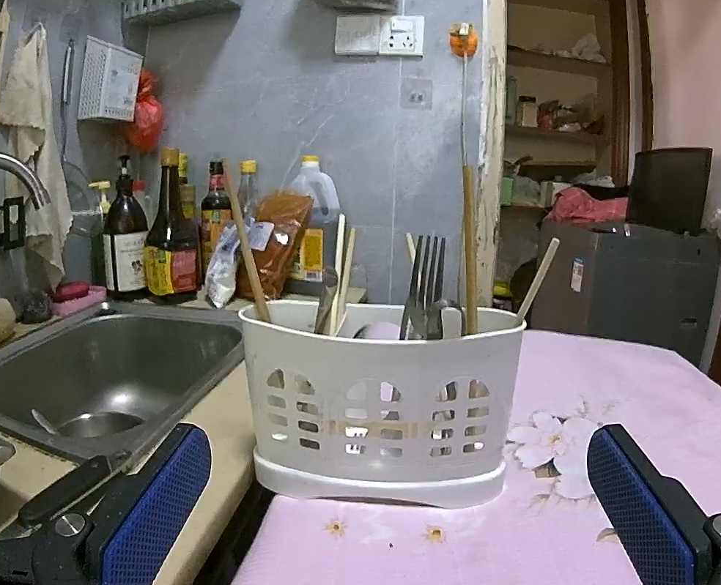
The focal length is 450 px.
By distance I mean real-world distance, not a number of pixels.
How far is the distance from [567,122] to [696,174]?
0.917 meters

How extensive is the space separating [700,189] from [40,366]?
1695mm

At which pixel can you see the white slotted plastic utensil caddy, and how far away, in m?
(384, 406), 0.268 m

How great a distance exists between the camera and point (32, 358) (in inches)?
20.46

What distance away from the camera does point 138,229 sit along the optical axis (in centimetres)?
73.9

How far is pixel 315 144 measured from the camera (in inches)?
33.44

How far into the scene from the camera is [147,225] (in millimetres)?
773

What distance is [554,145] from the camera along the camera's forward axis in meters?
1.954

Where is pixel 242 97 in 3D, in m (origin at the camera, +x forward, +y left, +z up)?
(0.849, 0.248, 0.403)

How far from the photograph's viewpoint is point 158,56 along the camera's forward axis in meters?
0.853

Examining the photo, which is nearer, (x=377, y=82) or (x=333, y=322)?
(x=333, y=322)

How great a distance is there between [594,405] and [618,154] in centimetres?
186.1

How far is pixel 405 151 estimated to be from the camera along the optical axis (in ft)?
2.718

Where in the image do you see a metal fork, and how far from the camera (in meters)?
(429, 281), 0.265 meters

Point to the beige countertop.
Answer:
[215, 450]

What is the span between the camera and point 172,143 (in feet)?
2.931

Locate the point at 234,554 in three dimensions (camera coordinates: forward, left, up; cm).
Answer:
(25.9, 8.8, -17.5)

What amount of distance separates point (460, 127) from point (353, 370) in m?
0.678

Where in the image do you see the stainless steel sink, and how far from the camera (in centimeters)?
[97, 370], 64.8 centimeters

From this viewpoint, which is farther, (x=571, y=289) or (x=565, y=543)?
(x=571, y=289)

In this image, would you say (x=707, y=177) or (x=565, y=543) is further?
(x=707, y=177)
